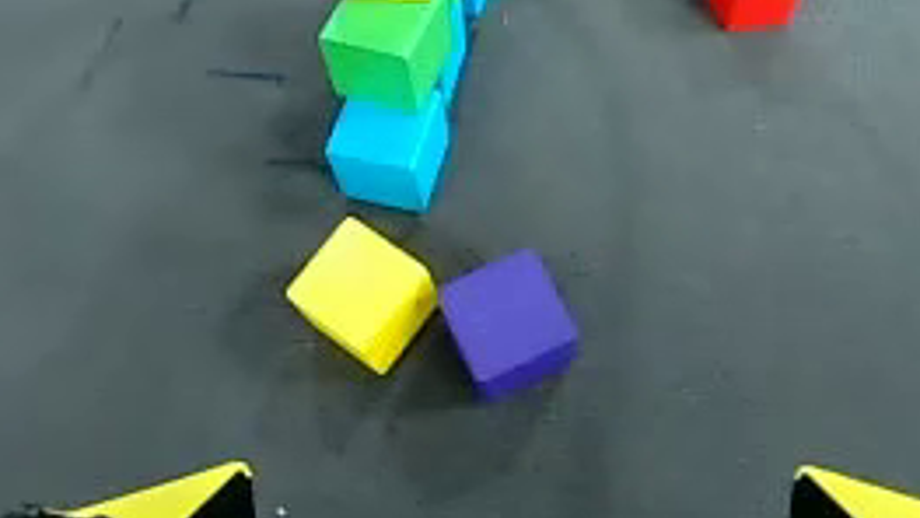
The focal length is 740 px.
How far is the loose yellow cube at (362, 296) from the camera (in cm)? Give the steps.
Real span ~ 3.3 cm
Edge pixels: (329, 342), (398, 249)
Span in the image = sqrt((398 - 329)**2 + (342 - 249)**2) = 116 px
Depth = focal length * real span / span in the image = 740 * 3.3 / 116 = 21.1 cm
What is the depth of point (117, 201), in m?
0.250
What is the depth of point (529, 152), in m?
0.256
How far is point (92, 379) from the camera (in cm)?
21.9
